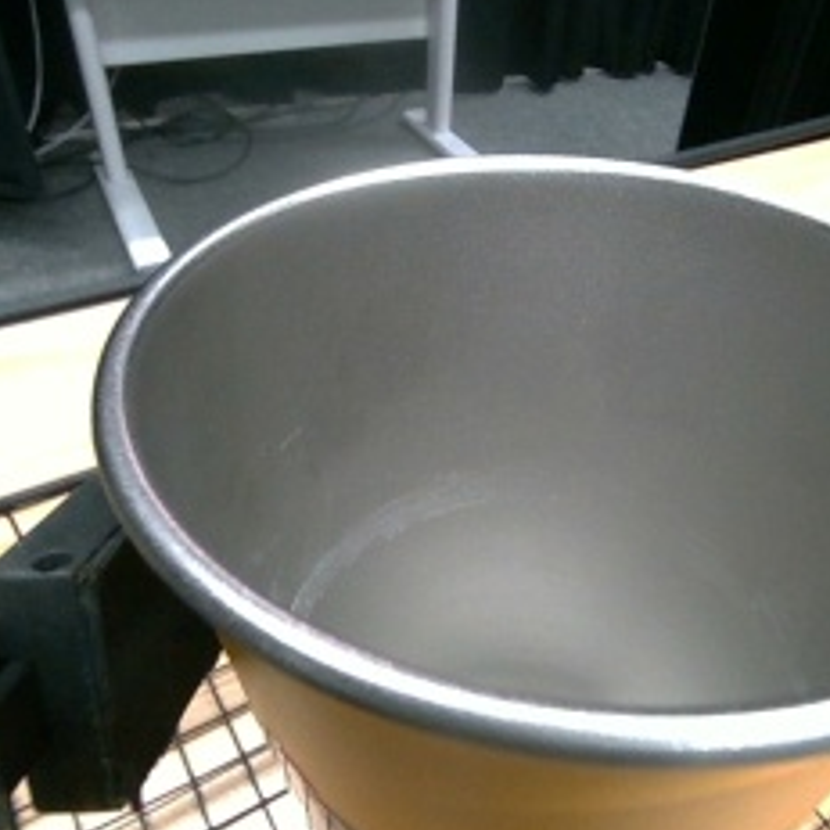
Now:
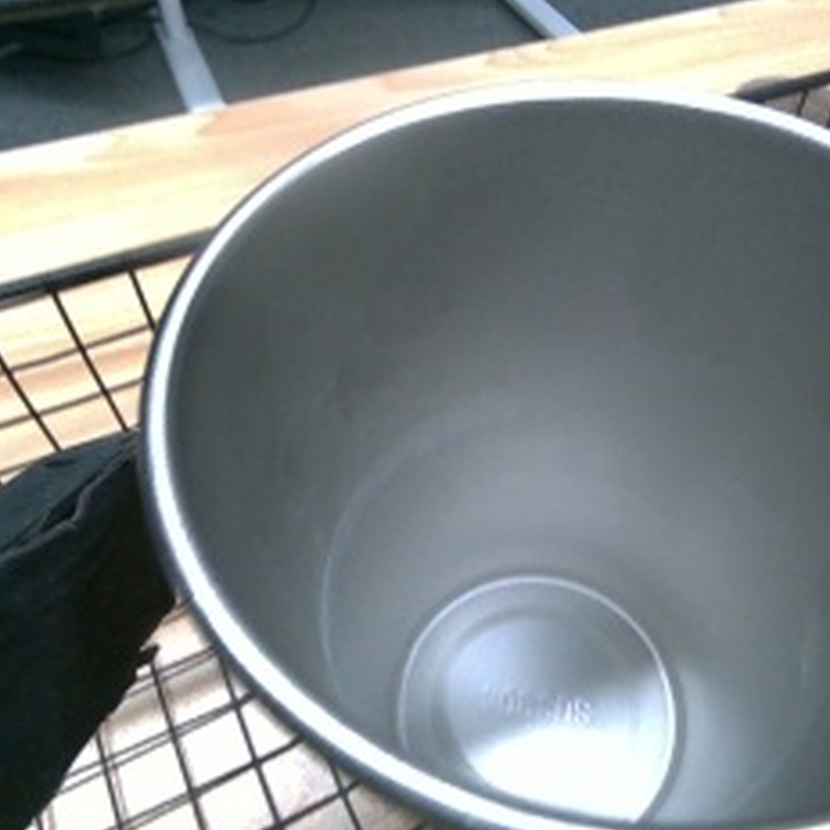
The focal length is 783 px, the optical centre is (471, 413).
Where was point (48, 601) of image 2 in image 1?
on the gripper
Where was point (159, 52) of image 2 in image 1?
[100, 192]
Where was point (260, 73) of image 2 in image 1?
[198, 211]
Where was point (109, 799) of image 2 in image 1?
out of view
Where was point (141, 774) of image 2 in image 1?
out of view
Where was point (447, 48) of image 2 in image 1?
hidden
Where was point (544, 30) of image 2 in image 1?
hidden
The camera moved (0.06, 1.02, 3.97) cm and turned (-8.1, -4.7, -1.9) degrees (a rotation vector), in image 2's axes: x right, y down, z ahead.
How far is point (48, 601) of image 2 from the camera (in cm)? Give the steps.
Same point in image 1: it moves with the camera, so can't triangulate
Depth by eye: about 6.6 cm
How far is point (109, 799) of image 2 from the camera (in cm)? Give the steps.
Same point in image 1: out of view, so can't triangulate
Depth by eye: about 14.7 cm
